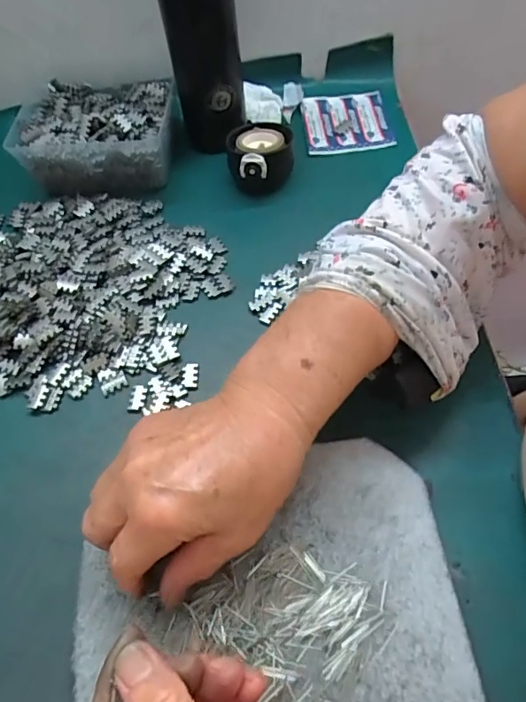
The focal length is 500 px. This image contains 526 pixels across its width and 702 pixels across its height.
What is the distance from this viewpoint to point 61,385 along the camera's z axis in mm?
378

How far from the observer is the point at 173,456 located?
0.253 meters

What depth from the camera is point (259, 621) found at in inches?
11.30

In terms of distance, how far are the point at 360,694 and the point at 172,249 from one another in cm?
33.6

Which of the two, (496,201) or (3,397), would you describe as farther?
(3,397)

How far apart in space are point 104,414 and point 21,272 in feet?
0.513

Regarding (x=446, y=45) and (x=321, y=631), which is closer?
(x=321, y=631)

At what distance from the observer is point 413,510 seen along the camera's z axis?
0.311 metres

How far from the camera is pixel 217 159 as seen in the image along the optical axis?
49.9 centimetres

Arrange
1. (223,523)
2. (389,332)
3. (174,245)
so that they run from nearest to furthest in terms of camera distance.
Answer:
(223,523) → (389,332) → (174,245)

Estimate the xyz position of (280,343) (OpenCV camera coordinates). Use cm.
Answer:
(0.9, -0.5, 27.7)

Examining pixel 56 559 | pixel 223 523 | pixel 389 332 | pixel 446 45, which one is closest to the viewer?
pixel 223 523

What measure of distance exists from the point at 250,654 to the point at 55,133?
0.462 m

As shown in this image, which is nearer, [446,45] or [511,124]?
[511,124]

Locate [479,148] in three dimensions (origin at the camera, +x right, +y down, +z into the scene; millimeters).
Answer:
(121, -114, 279)

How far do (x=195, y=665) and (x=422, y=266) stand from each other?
0.724 ft

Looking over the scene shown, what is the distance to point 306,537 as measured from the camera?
308mm

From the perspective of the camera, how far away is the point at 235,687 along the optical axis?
226mm

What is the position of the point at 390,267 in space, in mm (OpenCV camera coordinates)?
(69, -46, 274)

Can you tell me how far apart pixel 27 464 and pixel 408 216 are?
0.300 meters

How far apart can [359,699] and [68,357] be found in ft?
0.939

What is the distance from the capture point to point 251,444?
254 millimetres

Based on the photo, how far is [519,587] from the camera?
297 mm
